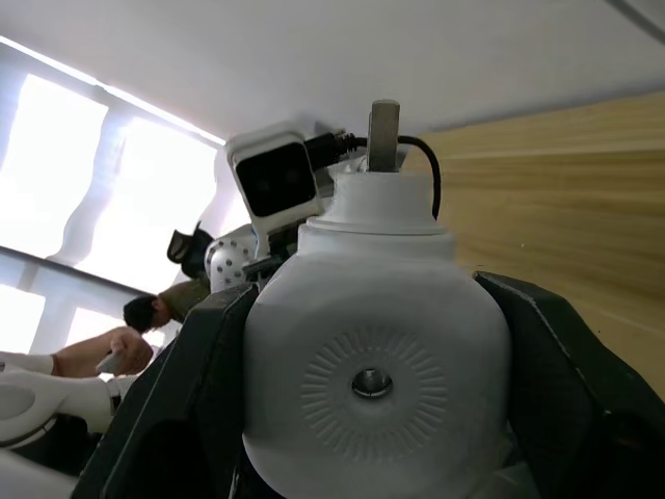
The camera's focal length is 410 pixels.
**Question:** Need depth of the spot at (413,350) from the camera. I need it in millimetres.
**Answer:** It's roughly 79 millimetres from the lens.

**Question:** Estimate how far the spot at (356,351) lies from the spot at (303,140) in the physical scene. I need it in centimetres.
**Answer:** Around 15.8 centimetres.

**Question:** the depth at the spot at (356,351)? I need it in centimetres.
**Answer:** Estimated at 8.0 centimetres.

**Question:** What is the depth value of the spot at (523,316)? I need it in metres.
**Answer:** About 0.079 metres from the camera.

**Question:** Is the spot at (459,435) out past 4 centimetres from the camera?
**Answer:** Yes.

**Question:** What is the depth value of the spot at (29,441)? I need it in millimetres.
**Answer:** Maybe 284 millimetres.

